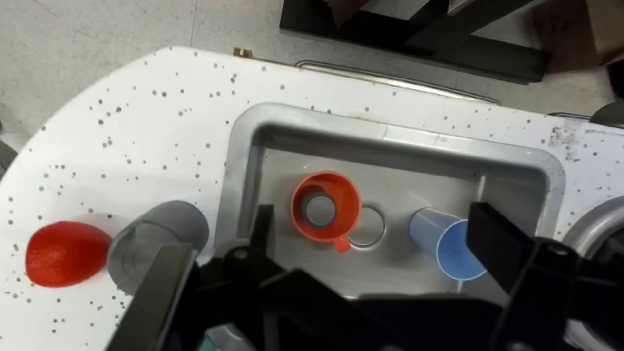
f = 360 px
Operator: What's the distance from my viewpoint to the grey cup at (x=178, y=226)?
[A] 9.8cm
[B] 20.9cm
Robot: B
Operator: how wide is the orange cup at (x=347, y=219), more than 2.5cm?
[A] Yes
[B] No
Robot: A
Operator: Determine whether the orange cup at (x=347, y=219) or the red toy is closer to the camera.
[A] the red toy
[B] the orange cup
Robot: A
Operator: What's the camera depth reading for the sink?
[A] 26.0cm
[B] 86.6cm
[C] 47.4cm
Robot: A
